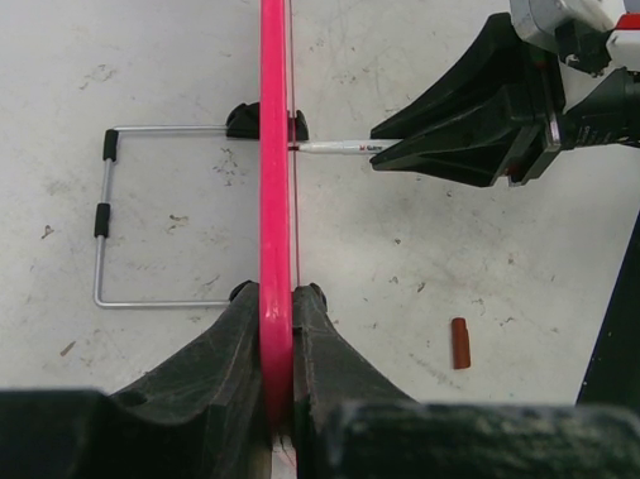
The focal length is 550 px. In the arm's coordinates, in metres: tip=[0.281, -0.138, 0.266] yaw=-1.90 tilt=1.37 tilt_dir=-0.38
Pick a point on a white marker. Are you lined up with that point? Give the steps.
White marker: at (305, 148)
Spot straight below the gripper: (208, 427)
Error right in the image ~ 0.063 m
Error up in the image ~ 0.231 m
Image right, in the arm's axes = (cos(yaw), sin(yaw)) = (cos(-1.90), sin(-1.90)) = (-0.323, -0.946)
Image up, in the arm's axes = (-sin(yaw), cos(yaw)) = (0.946, -0.323)
Move = error right * image right + error up * image up = 0.063 * (-0.323, -0.946) + 0.231 * (0.946, -0.323) = (0.198, -0.134) m
New position = tip + move = (0.281, -0.138) + (0.198, -0.134) = (0.479, -0.272) m
Length of the move = sqrt(0.198**2 + (-0.134)**2) = 0.239 m
Lined up (within 0.02 m)? 0.239 >= 0.02, so no
